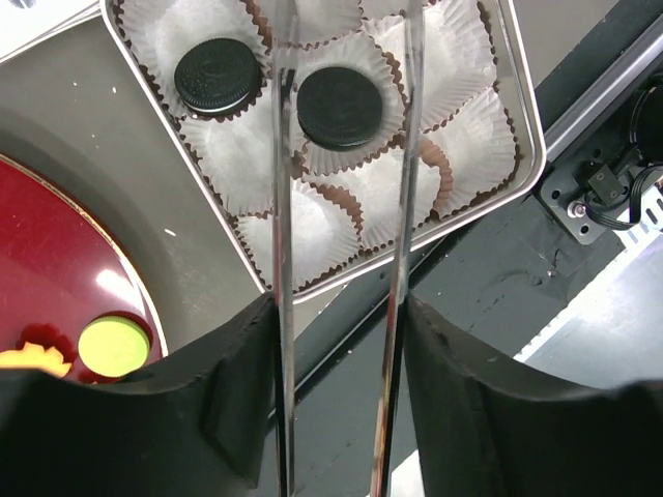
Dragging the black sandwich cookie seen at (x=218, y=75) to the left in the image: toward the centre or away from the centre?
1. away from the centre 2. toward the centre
1. away from the centre
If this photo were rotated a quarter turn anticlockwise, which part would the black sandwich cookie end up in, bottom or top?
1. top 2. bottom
2. bottom
